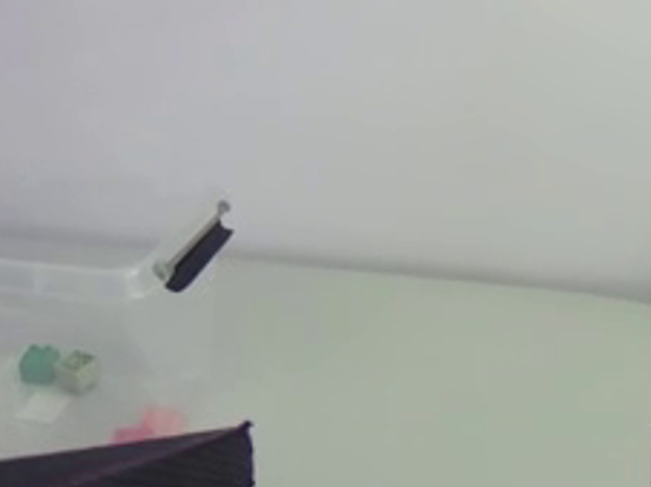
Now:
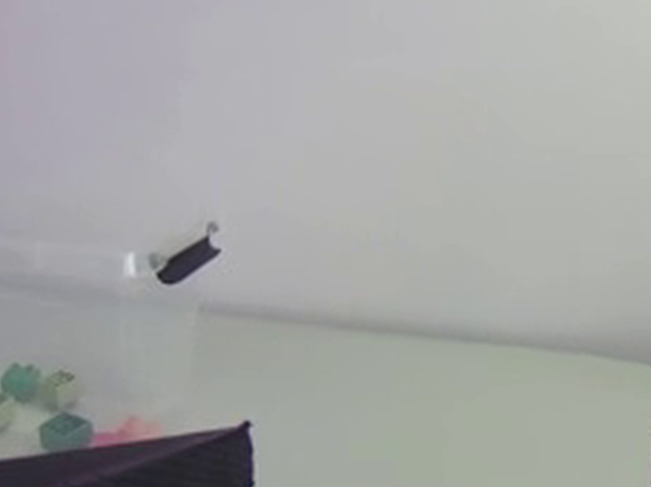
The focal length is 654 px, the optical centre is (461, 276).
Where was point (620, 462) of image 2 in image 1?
[649, 437]
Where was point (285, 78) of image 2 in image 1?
[300, 13]
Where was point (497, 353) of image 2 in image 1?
[527, 299]
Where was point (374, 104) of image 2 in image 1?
[396, 39]
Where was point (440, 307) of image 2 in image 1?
[469, 248]
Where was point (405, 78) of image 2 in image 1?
[430, 11]
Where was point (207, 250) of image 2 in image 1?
[220, 234]
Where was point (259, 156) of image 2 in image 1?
[276, 95]
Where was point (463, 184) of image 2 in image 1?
[492, 122]
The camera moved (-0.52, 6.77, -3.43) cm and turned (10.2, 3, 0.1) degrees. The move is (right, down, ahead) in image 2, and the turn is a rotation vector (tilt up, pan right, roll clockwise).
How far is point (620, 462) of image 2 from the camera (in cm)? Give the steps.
Same point in image 1: (649, 437)
Lens distortion: too large to triangulate
Estimated depth ≈ 53.7 cm
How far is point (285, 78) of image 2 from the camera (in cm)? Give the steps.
Same point in image 1: (300, 13)
Lens distortion: too large to triangulate
Estimated depth ≈ 74.4 cm
